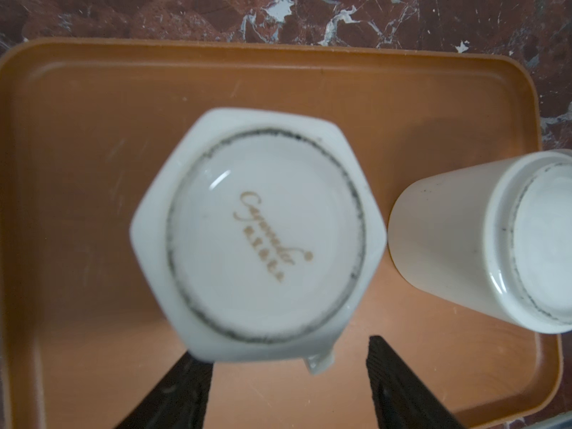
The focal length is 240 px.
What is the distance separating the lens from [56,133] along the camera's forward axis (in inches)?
5.80

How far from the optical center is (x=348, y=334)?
176 millimetres

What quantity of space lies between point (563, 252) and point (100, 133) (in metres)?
0.255

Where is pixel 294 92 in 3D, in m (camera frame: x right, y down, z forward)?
(0.006, -0.083, 0.173)

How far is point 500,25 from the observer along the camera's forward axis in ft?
0.688

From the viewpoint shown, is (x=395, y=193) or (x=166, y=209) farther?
(x=395, y=193)

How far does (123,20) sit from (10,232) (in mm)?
139

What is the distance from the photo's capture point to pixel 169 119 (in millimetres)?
159

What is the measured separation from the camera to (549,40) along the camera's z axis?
0.717ft

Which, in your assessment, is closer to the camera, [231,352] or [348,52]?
[231,352]

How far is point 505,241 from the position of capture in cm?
10.4

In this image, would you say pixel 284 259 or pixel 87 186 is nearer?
pixel 284 259

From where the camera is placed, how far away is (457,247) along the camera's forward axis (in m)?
0.122

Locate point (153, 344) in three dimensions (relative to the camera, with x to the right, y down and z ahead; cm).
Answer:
(-8.4, 7.7, 15.4)

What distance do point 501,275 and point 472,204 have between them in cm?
3.2

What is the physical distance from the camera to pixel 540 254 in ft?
0.349

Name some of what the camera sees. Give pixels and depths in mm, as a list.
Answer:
- faceted mug [260,234]: 56 mm
- orange tray [96,129]: 151 mm

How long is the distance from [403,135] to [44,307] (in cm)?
26.3
